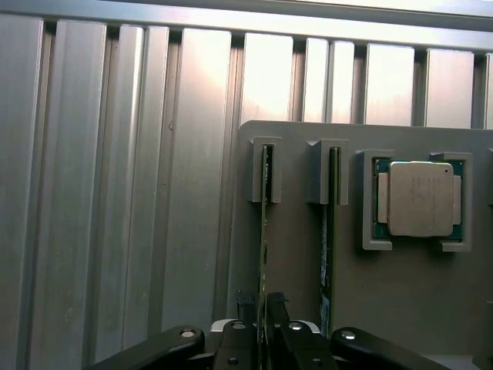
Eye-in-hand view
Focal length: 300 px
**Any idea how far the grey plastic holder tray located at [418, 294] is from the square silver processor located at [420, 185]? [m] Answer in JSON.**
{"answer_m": 0.07}

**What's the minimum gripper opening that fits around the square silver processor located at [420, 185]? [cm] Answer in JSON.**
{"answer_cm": 4}

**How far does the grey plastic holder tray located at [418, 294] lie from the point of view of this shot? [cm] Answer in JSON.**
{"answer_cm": 18}

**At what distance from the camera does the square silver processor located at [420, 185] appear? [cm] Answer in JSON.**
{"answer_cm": 17}

